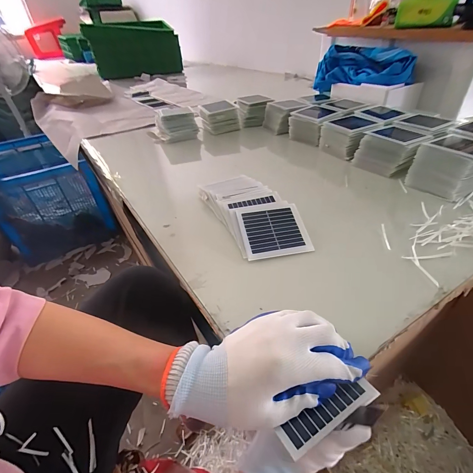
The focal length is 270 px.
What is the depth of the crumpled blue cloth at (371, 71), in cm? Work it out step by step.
Opposite edges: (317, 69), (417, 59)
Real span ≈ 29.6 cm
Span in pixels = √((417 − 317)² + (69 − 59)²) = 100 px
Distance = focal length × real span / span in pixels = 270 × 29.6 / 100 = 79.9 cm
